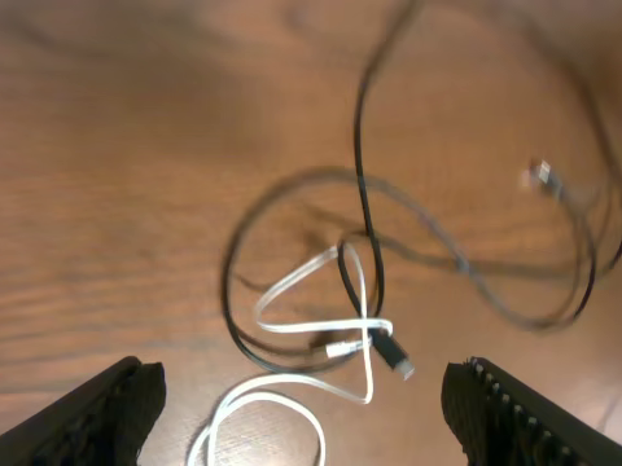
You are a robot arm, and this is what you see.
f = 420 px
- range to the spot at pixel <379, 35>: 38.7 centimeters
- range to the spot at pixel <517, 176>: 42.9 centimeters
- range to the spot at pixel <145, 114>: 30.4 centimeters
